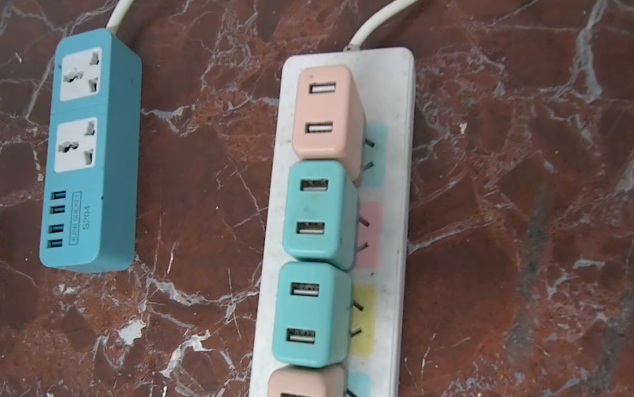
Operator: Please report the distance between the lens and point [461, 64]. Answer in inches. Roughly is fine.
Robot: 10 inches
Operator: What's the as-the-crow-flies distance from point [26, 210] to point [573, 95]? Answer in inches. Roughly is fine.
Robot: 16 inches
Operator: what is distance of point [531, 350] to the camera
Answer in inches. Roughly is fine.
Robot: 8 inches
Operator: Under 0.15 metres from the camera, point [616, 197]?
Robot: nope
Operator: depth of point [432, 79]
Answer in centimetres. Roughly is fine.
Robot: 25 centimetres
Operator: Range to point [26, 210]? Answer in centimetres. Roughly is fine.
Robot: 32 centimetres
